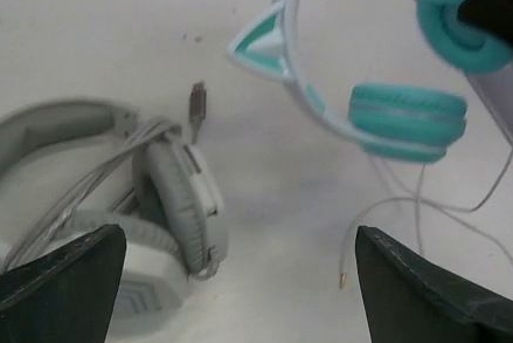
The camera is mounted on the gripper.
Query: To set a cup at the far right of the pair in the image, next to which object should it go, the grey-white headphones or the turquoise ear cup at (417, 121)?
Result: the turquoise ear cup
Query: If I draw an arrow from the grey-white headphones to the gripper, does it point right or left?
Result: right
Query: If the gripper swept sideways toward the turquoise ear cup, which of its sides, left or right, would the gripper reach first, as seen from the camera?
Result: left
